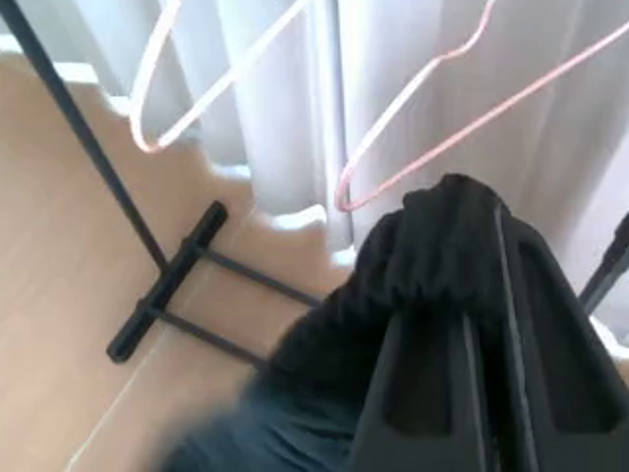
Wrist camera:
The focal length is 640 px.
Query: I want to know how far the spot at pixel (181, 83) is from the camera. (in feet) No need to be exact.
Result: The spot at pixel (181, 83) sits about 5 ft away.
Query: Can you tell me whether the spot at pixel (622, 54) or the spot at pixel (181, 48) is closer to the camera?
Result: The spot at pixel (622, 54) is in front.
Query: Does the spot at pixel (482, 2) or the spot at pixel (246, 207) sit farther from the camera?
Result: The spot at pixel (246, 207) is deeper.
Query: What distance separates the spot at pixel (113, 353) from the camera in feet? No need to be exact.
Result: Maybe 4 ft.
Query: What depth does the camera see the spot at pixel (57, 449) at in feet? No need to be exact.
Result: 4 ft or so.
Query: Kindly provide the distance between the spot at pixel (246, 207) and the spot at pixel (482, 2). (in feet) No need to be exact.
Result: 3 ft
